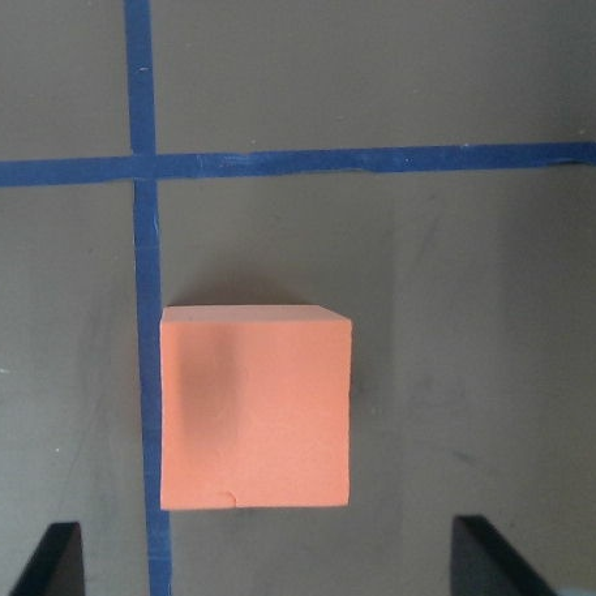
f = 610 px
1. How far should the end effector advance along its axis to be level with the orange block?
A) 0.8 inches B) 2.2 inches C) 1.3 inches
C
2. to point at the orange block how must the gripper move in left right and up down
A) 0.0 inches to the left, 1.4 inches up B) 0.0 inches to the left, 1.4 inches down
A
